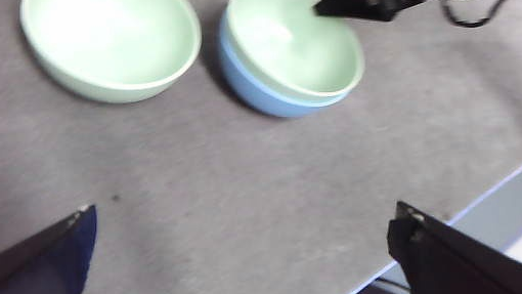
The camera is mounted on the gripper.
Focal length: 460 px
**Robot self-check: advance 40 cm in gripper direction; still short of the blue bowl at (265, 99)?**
no

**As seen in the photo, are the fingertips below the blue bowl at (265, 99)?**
yes

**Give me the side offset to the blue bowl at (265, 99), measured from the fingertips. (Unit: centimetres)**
right 1.8 cm

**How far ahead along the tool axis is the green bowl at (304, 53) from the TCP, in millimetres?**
about 364 mm

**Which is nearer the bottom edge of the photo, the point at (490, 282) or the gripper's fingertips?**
the point at (490, 282)

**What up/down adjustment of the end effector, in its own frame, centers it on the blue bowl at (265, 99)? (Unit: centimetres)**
down 4.9 cm

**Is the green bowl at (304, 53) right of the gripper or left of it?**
right

